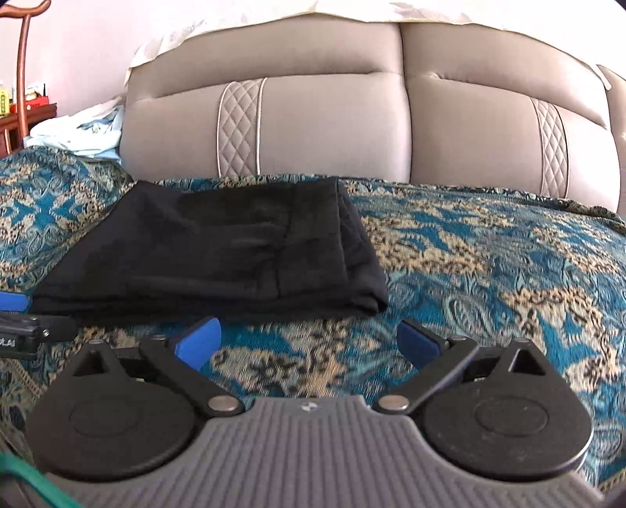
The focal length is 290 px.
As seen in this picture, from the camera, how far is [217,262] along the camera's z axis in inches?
8.56

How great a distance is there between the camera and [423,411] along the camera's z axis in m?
0.054

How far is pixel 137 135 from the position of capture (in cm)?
55.3

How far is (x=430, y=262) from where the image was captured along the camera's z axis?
0.242 m

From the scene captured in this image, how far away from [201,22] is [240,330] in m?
0.685

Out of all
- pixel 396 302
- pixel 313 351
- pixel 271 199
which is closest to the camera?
pixel 313 351

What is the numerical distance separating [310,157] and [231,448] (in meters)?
0.507

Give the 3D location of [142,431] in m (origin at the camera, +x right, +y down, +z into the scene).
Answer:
(-0.033, 0.036, 0.042)

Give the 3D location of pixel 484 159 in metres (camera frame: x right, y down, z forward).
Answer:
(0.325, -0.174, 0.461)

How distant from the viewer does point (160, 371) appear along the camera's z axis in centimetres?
6.7

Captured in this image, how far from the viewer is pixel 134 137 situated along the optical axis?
1.823ft

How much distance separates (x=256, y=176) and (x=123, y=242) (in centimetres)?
28.4

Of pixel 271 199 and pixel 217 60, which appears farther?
pixel 217 60

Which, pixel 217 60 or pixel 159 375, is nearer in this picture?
pixel 159 375

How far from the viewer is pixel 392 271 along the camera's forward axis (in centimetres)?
23.1

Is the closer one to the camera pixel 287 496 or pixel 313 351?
pixel 287 496

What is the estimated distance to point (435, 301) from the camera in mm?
198

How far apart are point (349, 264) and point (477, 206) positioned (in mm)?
283

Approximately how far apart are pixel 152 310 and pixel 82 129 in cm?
72.9

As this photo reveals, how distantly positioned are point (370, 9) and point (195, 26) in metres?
0.394

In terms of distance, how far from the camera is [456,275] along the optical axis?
0.727ft

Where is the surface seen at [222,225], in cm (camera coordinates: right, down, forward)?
(-8.5, -2.5, 26.9)

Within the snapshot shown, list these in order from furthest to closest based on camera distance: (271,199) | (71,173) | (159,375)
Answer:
(71,173) → (271,199) → (159,375)
